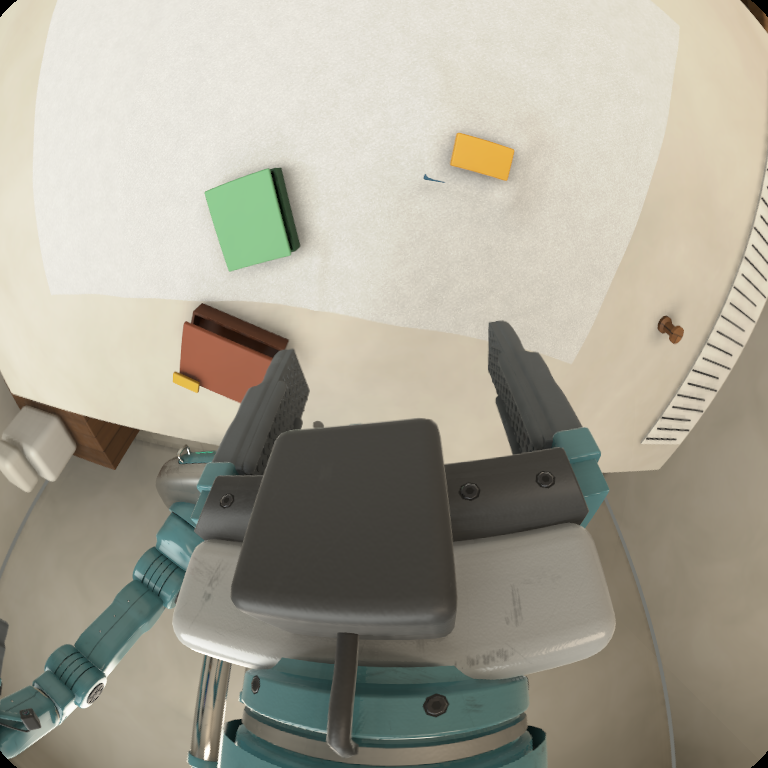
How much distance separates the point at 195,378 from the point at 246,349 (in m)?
0.109

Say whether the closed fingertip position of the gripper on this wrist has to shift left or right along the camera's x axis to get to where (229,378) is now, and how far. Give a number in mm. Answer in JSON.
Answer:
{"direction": "left", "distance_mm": 214}

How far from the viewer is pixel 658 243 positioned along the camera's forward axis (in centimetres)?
31.4

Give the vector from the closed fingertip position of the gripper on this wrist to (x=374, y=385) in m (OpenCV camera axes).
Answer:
(-0.018, 0.015, 0.320)

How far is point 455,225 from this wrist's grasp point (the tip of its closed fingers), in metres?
0.254

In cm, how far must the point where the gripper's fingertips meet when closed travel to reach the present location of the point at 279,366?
5.5

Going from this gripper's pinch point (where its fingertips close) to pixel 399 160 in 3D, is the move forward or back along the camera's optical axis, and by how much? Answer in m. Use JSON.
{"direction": "forward", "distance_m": 0.124}

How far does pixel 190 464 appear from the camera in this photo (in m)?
0.554

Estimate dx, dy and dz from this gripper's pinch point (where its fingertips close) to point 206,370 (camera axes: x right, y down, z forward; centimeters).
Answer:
(-24.7, -0.6, 23.5)

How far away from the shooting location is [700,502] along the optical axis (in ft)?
3.354

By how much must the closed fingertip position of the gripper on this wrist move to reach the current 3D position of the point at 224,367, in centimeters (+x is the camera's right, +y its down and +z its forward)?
(-21.6, -0.9, 23.0)

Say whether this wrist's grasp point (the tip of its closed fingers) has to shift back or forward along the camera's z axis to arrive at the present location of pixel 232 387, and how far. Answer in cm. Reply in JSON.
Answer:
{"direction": "forward", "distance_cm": 25.3}

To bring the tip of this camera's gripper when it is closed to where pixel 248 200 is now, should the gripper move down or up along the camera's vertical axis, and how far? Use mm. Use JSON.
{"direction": "up", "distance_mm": 177}

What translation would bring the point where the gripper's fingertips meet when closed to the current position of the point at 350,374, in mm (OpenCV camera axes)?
(-53, -1, 307)

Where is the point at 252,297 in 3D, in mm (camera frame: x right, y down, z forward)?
(-173, -114, 388)

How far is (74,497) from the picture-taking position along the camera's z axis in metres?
1.238

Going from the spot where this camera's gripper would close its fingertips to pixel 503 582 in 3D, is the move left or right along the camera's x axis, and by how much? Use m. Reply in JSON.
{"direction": "right", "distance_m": 0.017}

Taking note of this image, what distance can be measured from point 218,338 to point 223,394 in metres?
0.097

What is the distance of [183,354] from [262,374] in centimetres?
12.0

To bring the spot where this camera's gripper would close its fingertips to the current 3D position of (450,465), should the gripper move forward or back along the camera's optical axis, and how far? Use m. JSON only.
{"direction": "back", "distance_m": 0.085}
